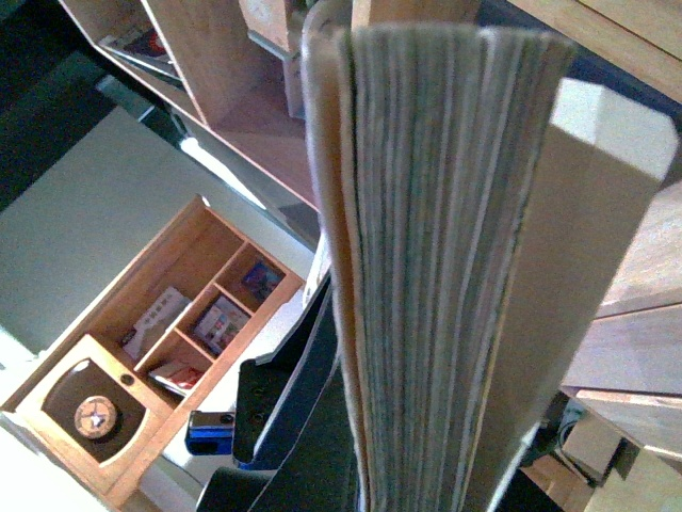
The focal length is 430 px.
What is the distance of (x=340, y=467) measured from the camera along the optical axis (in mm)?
64

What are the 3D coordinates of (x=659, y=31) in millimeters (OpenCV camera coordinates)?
(178, -128, 236)

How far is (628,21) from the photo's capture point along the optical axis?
0.237m

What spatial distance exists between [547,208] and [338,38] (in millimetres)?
34

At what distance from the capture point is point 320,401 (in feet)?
0.257

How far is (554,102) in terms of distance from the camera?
49 millimetres

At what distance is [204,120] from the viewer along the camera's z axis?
2.532 ft

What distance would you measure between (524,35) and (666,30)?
26.9 centimetres

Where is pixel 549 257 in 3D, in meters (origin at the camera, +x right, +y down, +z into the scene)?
(0.029, -0.001, 0.058)

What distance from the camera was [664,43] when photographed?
0.236m

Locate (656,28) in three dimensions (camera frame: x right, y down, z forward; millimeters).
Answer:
(176, -130, 236)

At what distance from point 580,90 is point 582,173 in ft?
0.037

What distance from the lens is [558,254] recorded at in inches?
2.29

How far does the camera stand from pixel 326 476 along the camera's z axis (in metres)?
0.062

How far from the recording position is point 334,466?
64mm
